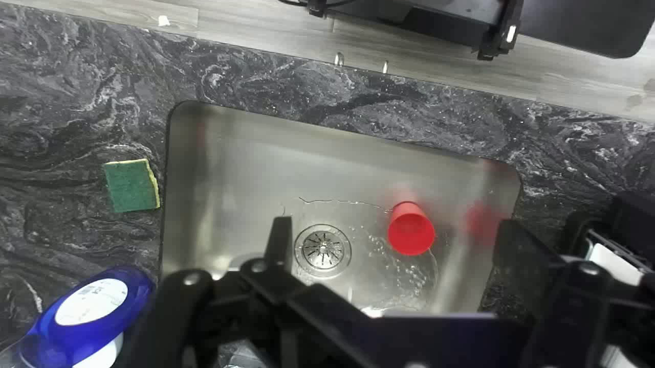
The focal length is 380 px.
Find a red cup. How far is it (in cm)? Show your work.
Pixel: (411, 235)
Endpoints: (393, 206), (423, 252)
Size in pixels = √((423 - 393)² + (252 - 206)²) = 55 px
Real size ≈ 9.6 cm
Distance = focal length × real size / size in pixels = 380 × 9.6 / 55 = 66.3 cm
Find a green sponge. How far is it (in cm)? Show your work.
Pixel: (132, 186)
Endpoints: (128, 160), (134, 211)
Size in pixels = √((134 - 128)² + (211 - 160)²) = 51 px
Real size ≈ 8.1 cm
Distance = focal length × real size / size in pixels = 380 × 8.1 / 51 = 60.4 cm
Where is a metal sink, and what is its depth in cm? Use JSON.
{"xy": [281, 163], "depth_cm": 70.1}
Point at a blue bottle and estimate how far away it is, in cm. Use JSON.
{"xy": [89, 309], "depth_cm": 51.9}
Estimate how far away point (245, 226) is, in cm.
74.8
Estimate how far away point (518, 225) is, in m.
0.148
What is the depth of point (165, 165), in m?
0.573
